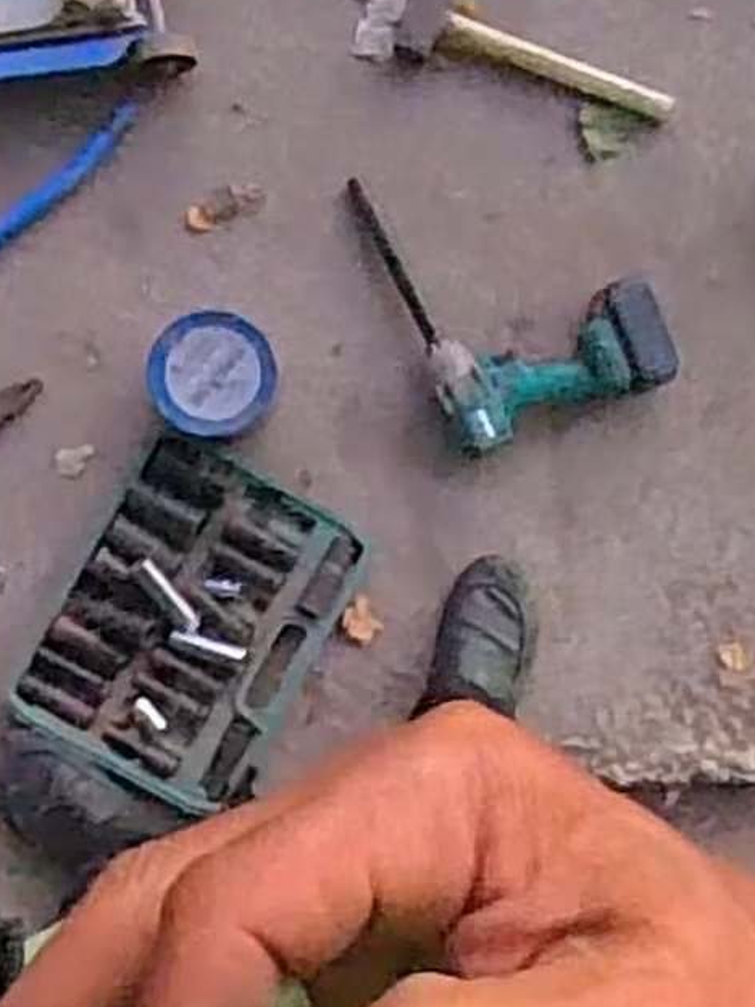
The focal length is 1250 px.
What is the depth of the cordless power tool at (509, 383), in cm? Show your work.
Edges: (354, 178), (477, 457)
Actual size parallel to the image plane: about 31.3 cm
Apparent size = sqrt((477 - 354)^2 + (457 - 178)^2) = 305 px
Distance = focal length * actual size / apparent size = 1250 * 31.3 / 305 = 128.3 cm
